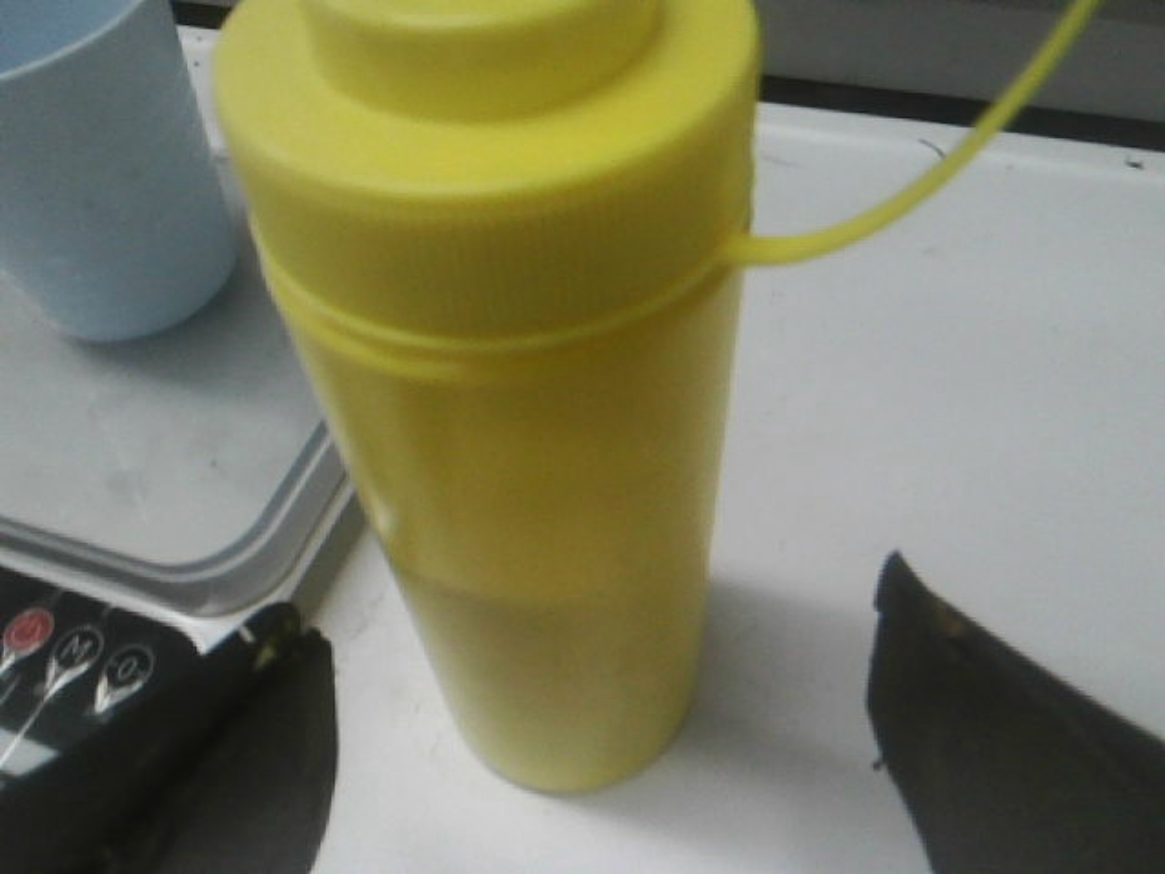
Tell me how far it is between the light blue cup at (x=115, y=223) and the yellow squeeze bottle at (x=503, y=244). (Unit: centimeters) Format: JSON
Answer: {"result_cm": 16.7}
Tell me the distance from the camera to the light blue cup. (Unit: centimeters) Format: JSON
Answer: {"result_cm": 21.5}
